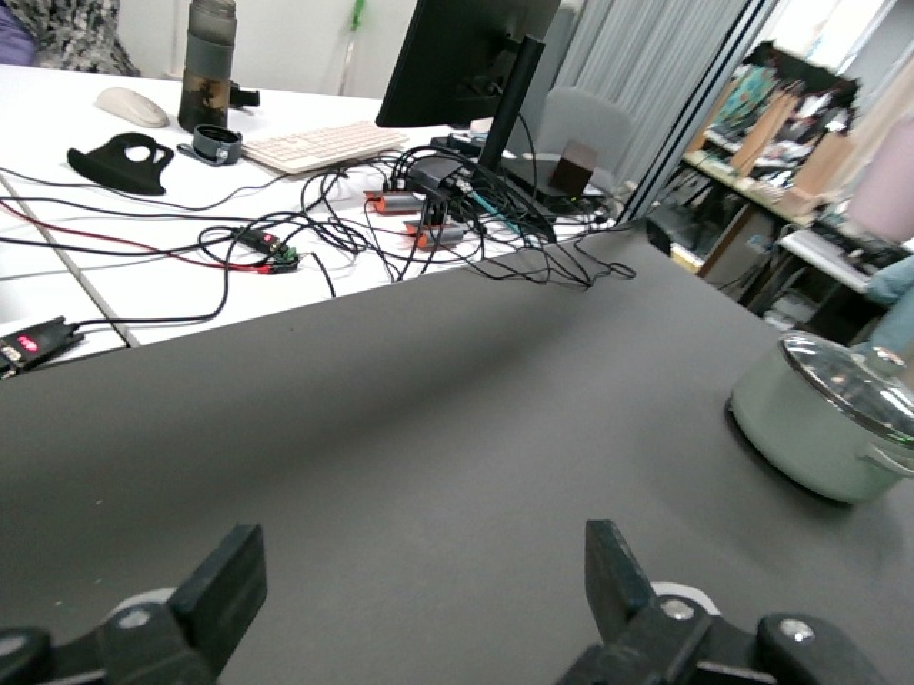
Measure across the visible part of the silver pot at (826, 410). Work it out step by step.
Real size ≈ 21.9 cm
Edge pixels: (822, 340), (822, 494)
Apparent size = 494 - 340 = 154 px
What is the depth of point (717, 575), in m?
0.588
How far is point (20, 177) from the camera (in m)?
0.678
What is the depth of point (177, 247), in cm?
68.6
